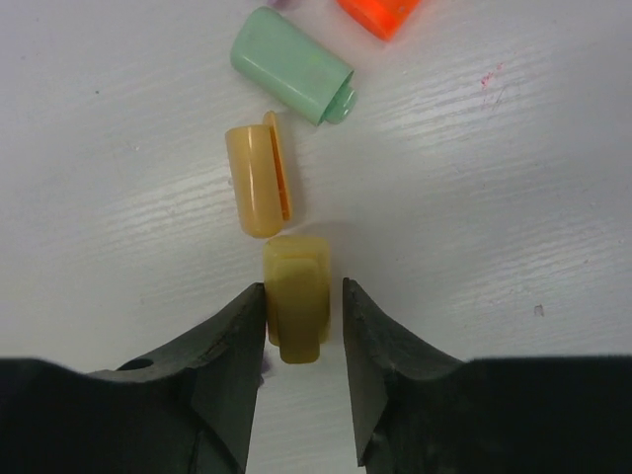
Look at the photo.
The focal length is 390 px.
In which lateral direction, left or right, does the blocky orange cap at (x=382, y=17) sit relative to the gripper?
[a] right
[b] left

[a] right

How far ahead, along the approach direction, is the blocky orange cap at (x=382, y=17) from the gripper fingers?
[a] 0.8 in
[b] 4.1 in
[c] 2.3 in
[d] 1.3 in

[c] 2.3 in

